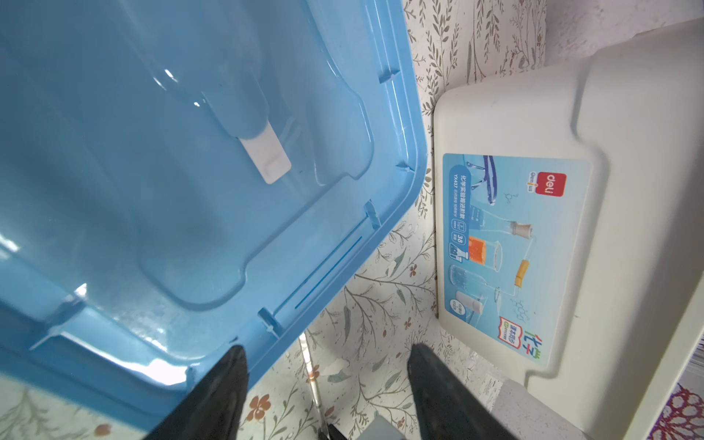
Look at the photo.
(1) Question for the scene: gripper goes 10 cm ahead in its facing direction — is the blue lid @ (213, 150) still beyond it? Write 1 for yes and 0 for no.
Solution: 0
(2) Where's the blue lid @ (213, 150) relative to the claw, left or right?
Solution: left
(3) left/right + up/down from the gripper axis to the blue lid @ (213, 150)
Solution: left 5.5 cm, then up 6.1 cm
